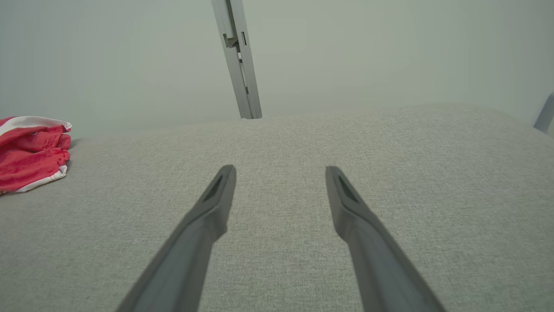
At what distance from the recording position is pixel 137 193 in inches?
11.50

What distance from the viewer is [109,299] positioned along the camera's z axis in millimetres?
190

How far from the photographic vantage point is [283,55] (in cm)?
66.1

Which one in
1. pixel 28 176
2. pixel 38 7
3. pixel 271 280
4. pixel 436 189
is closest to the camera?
pixel 271 280

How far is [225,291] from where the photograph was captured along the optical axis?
0.18 metres

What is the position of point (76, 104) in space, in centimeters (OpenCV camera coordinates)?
(-71.8, -18.4, 77.4)

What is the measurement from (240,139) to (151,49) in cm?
51.8

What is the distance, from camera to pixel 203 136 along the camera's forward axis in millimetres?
408

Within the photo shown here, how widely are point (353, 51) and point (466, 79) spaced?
13.97 inches

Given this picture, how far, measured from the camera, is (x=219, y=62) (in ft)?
2.23

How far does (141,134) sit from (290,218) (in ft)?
1.31

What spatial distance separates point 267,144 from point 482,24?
2.300 feet

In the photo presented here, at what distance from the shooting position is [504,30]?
59.2cm

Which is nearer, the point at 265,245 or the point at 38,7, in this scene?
the point at 265,245

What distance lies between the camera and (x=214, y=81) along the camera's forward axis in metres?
0.71

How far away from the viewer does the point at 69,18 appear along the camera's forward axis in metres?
0.62

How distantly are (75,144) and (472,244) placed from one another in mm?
677

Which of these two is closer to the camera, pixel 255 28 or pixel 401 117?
pixel 401 117

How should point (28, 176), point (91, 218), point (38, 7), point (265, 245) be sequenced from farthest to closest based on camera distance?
1. point (38, 7)
2. point (28, 176)
3. point (91, 218)
4. point (265, 245)

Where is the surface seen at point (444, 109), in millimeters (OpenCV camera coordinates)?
(296, -82, 400)

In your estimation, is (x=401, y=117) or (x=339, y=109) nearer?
(x=401, y=117)

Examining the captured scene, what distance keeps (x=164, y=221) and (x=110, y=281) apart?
69 mm

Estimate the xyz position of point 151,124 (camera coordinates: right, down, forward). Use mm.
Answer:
(-454, -113, 806)
